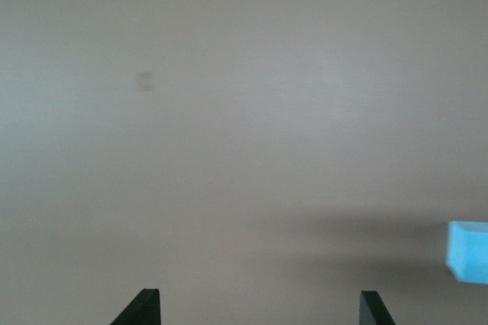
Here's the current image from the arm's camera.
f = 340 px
distance, fingertips to the blue block seen at (484, 250): 33.3 cm.
